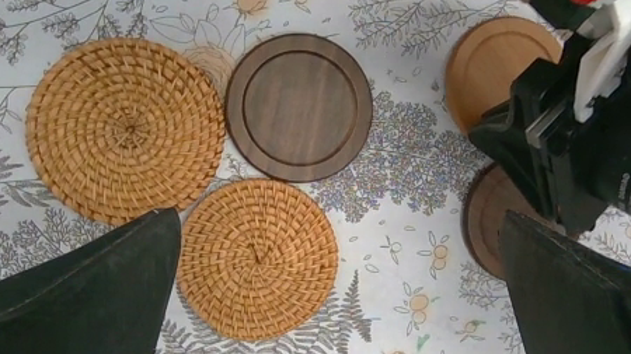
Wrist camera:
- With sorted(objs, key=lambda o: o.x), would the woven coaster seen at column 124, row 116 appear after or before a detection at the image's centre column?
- before
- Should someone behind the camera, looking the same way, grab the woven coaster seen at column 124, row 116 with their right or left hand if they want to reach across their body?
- right
